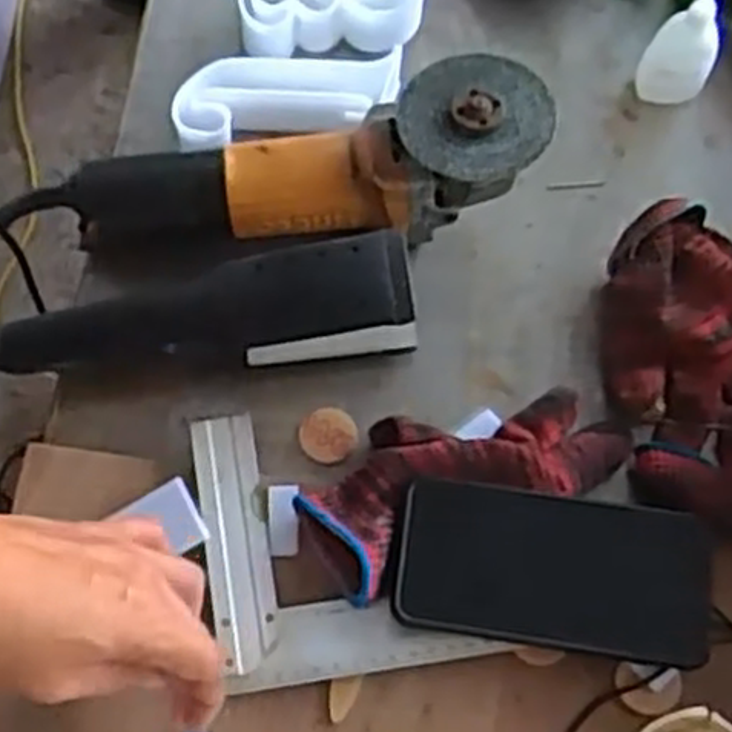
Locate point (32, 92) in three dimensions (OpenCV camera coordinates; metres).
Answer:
(-0.486, -0.398, 1.591)

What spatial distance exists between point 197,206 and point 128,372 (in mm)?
106

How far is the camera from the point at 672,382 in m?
0.66

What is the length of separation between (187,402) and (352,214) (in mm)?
149

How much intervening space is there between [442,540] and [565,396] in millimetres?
117

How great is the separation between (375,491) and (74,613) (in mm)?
197

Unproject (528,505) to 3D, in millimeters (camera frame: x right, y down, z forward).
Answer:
(86, 74, 589)

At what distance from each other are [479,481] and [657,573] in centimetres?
10.1

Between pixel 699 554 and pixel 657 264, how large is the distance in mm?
189

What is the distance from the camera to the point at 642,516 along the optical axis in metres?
0.58

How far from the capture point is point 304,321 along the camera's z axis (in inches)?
23.83

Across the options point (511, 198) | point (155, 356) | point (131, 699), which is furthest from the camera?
point (511, 198)

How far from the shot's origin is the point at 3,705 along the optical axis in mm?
552

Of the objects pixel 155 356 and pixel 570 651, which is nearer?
pixel 570 651

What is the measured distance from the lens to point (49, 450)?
612 millimetres

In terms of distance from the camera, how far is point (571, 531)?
1.905 feet

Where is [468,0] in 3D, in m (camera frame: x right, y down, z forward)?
(0.072, -0.258, 0.792)

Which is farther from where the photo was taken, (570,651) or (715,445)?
(715,445)

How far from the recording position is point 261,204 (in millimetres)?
651

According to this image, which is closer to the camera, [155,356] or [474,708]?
[474,708]

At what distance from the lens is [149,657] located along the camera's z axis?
475 millimetres

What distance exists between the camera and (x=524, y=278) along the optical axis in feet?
2.30

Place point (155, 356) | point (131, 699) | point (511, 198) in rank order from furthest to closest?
point (511, 198)
point (155, 356)
point (131, 699)
